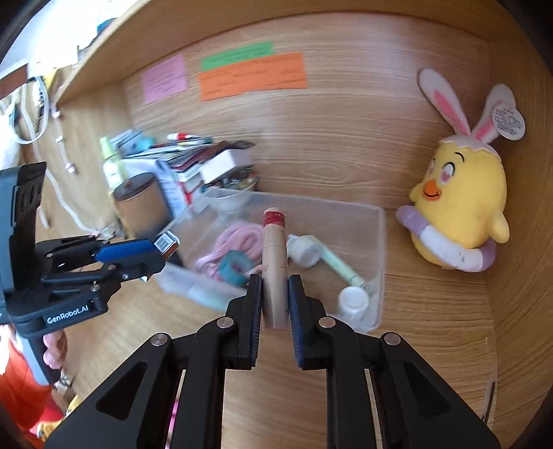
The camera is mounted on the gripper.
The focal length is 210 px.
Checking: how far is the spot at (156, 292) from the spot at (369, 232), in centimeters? roughly 31.2 centimeters
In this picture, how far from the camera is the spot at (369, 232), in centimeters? It's 26.4 centimeters away.
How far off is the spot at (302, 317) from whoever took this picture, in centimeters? Its depth is about 8.1 centimeters.
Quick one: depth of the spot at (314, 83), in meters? That's 0.275 meters.
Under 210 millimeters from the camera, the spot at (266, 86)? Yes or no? no
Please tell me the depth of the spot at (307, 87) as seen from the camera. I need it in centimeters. It's roughly 28.3 centimeters from the lens.
